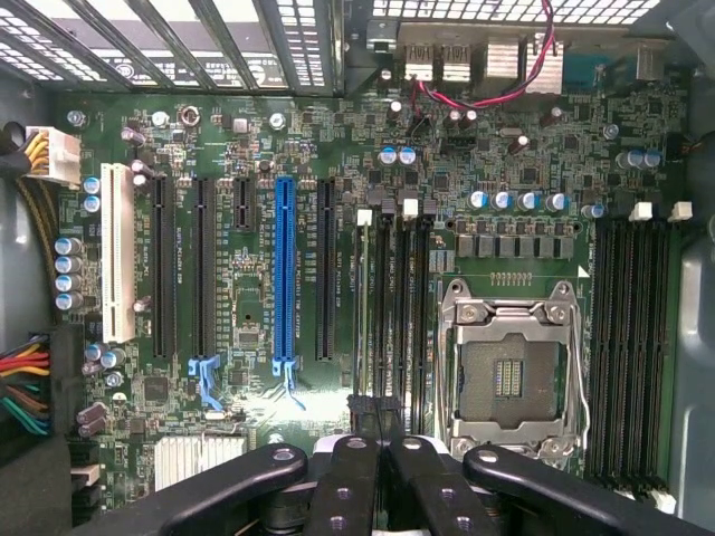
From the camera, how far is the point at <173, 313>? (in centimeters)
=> 22.3 cm.
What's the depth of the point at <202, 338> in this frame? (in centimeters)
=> 21.8 cm.
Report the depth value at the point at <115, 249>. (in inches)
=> 8.2 in.
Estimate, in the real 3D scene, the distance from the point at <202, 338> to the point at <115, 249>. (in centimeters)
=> 5.9 cm.
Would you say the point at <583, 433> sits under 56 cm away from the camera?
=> Yes.
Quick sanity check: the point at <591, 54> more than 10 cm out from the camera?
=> Yes.
